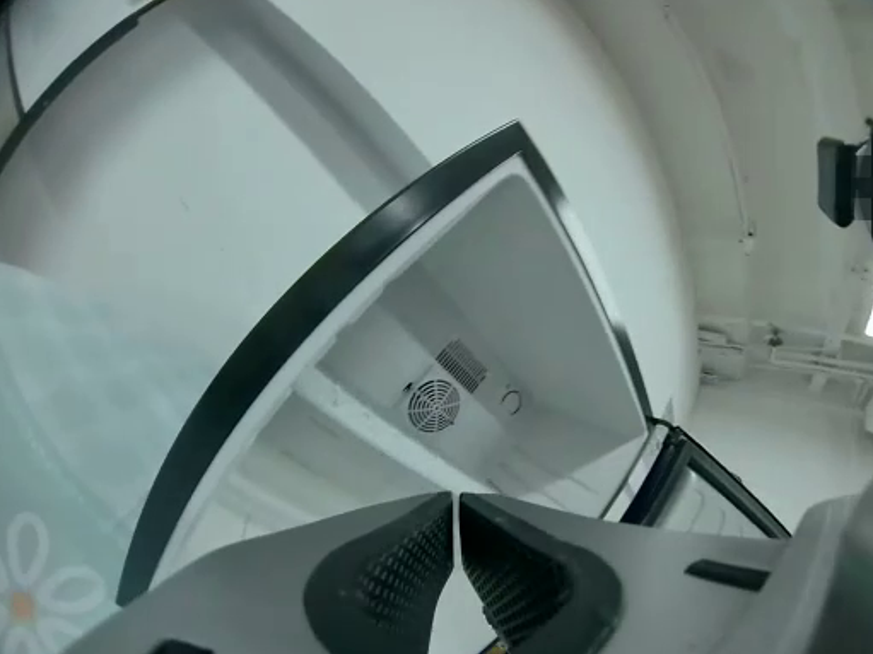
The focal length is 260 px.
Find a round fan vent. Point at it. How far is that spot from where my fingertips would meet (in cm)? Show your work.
Where the fingertips would meet: pixel (482, 477), depth ≈ 11.0 cm
Round fan vent: pixel (429, 405), depth ≈ 35.9 cm
Forward = object depth − fingertip depth = 35.9 − 11.0 = 24.9 cm
Right of the fingertips ≈ -5.8 cm
Down from the fingertips ≈ 1.2 cm
Straight-line distance = √(forward² + right² + down²) = √(24.9² + (-5.8)² + 1.2²) = 25.6 cm
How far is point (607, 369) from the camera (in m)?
0.26
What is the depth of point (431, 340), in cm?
35.5
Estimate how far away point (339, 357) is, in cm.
29.8
